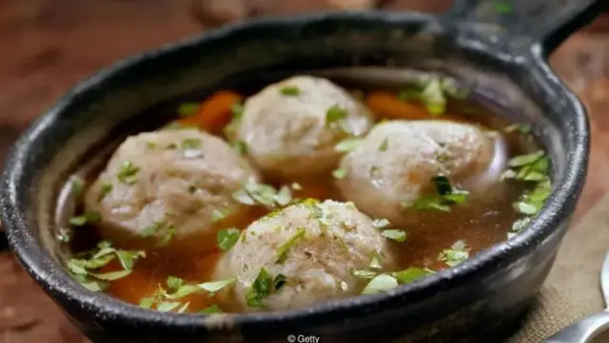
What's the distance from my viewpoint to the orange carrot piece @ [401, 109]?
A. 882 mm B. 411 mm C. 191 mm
B. 411 mm
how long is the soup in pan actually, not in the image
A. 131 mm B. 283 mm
A. 131 mm
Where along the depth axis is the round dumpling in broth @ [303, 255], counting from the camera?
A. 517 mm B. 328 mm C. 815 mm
B. 328 mm
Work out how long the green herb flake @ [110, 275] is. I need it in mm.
11 mm
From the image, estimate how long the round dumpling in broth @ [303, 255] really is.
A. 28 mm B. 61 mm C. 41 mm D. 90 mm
C. 41 mm
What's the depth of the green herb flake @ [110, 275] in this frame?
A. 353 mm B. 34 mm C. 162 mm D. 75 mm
A. 353 mm
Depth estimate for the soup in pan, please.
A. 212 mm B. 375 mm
B. 375 mm
